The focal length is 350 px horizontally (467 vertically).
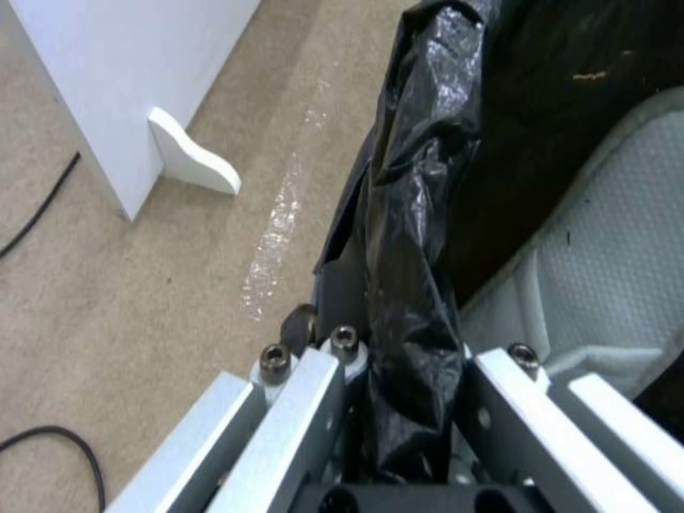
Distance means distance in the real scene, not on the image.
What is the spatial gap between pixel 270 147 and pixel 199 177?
0.471 ft

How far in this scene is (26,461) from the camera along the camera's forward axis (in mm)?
438

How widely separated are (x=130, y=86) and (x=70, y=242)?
228mm

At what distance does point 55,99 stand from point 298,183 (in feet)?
1.18

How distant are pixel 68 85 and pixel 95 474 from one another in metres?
0.36

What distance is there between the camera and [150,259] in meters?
0.57

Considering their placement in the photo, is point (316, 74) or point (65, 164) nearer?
point (65, 164)

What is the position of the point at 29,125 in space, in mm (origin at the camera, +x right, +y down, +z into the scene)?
(-605, -190, 668)

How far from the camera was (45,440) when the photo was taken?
448 mm

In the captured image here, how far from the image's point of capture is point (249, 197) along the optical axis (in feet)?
2.08

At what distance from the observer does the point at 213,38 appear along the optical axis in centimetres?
68.8

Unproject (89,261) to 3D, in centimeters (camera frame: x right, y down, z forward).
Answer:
(-40.8, 0.7, 55.8)

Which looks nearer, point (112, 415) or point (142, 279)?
point (112, 415)

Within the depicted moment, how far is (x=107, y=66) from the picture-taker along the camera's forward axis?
0.46 m

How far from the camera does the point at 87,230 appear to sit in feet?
1.91

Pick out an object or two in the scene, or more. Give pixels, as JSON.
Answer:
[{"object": "black cable", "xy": [43, 206]}, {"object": "bin", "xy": [605, 242]}]

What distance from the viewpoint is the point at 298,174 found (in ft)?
2.18
